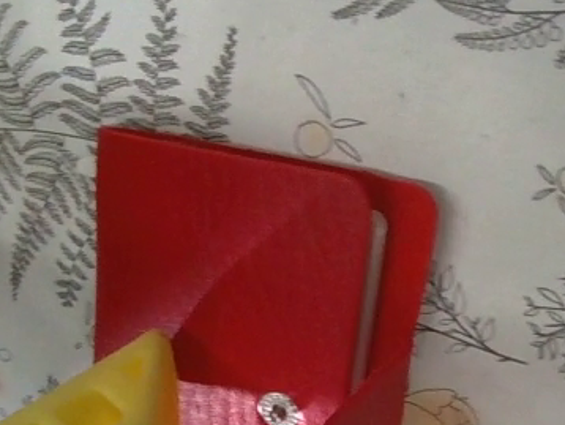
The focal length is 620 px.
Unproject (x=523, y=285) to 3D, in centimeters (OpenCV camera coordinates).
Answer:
(4.5, 1.4, 11.4)

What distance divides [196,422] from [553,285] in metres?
0.088

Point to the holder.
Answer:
(235,245)

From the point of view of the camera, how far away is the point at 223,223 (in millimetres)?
134

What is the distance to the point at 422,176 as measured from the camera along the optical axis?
12.1 cm

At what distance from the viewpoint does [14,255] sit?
0.187 meters

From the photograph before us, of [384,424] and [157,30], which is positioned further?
[157,30]

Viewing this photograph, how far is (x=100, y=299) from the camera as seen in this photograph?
158 millimetres

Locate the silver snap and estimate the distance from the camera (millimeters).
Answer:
(278, 411), 134 millimeters

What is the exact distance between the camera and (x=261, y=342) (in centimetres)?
13.4

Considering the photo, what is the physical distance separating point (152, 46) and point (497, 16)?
0.080 metres

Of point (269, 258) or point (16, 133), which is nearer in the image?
point (269, 258)

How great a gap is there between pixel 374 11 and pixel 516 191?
44 millimetres

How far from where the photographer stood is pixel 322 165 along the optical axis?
0.429 ft

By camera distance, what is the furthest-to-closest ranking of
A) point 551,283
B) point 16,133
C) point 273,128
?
point 16,133 → point 273,128 → point 551,283

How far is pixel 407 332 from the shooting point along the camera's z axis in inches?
4.87

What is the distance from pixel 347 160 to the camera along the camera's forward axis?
12.8 cm

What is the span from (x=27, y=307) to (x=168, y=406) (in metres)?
0.081

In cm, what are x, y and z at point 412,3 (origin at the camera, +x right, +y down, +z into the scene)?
(2.5, -3.9, 11.7)
